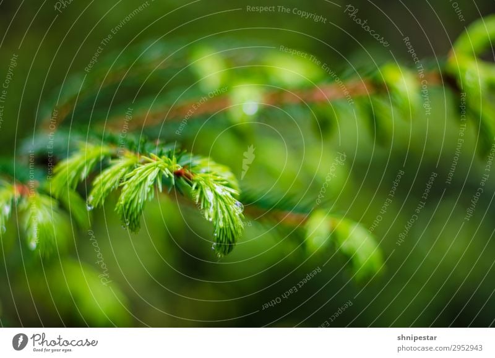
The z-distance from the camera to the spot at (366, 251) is 434 mm.
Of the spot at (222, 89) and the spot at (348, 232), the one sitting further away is the spot at (222, 89).
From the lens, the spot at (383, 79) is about 478 mm away.
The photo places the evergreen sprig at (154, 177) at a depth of 377 mm.
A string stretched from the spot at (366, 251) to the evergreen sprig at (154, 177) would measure 140 mm.
